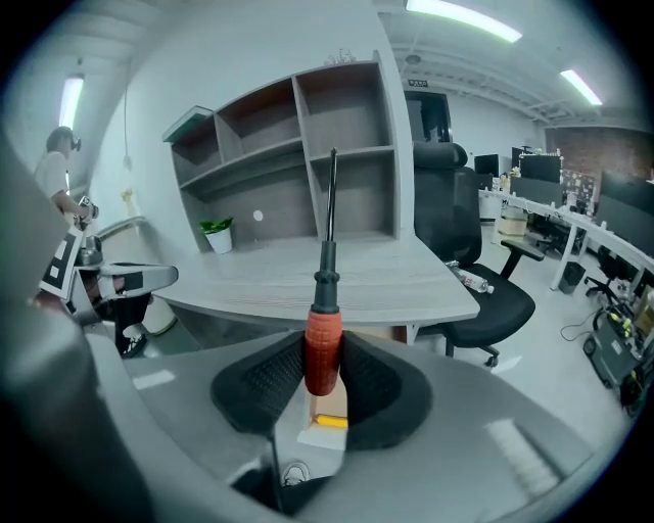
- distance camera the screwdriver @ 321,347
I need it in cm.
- Roughly 9.5 centimetres
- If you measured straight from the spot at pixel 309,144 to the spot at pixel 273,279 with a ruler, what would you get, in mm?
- Roughly 406 millimetres
